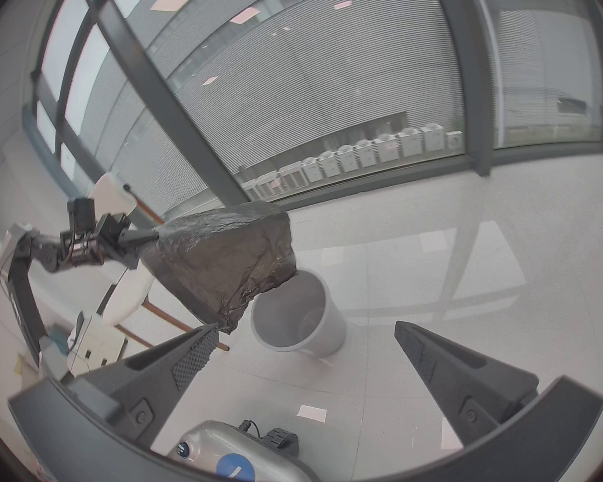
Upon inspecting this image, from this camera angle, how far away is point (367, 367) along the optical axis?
46.7 centimetres

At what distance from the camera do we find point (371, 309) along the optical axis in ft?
1.892

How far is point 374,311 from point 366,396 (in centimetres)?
26.2

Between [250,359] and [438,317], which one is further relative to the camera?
[250,359]

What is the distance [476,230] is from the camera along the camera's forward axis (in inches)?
21.05

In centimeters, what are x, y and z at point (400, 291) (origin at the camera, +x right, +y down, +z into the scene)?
(33.2, 17.0, 56.6)

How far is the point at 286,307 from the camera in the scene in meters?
0.564

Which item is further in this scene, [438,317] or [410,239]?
[410,239]

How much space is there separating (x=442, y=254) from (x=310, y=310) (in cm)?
51.2

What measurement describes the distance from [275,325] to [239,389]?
0.378 m

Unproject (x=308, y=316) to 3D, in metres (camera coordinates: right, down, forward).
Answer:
(0.024, 0.258, 0.613)

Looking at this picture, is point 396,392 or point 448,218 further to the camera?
point 448,218

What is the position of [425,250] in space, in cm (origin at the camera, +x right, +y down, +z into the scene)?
(45.9, 3.7, 61.0)

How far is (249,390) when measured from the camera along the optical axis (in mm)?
570

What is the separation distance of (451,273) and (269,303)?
23.30 inches

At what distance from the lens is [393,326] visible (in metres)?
0.511

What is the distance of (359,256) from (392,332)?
332 mm

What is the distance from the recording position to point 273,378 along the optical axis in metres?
0.570

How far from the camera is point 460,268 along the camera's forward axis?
1.625 ft

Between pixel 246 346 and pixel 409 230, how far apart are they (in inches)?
32.87

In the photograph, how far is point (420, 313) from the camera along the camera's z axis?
48.9 cm
